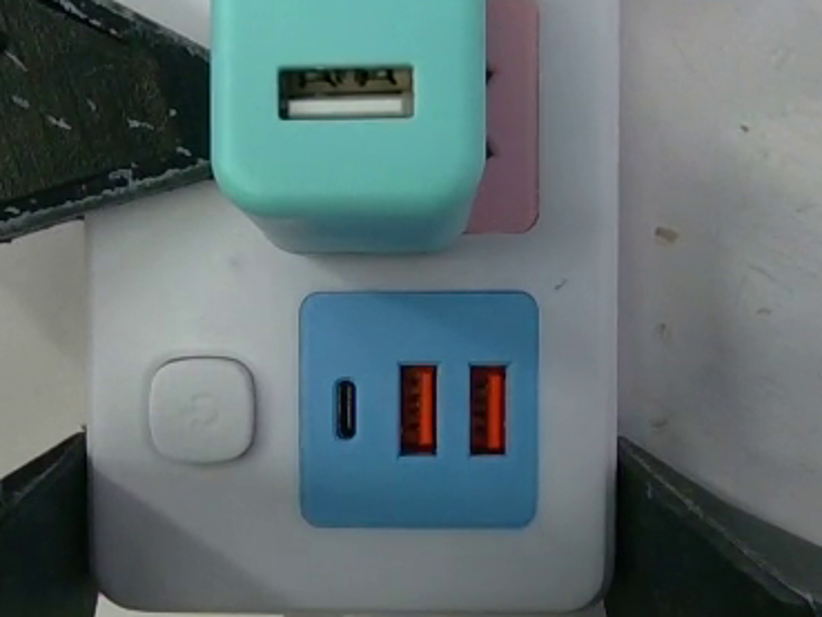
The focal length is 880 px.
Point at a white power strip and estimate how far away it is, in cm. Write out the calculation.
Location: (201, 531)
Opposite edges: (92, 267), (615, 267)
Size in the image = 615 - 92 = 523 px
Real size ≈ 7.4 cm
Depth = focal length × real size / size in the image = 880 × 7.4 / 523 = 12.5 cm
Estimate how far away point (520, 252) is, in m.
0.12
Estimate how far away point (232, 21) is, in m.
0.09
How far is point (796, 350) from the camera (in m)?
0.14
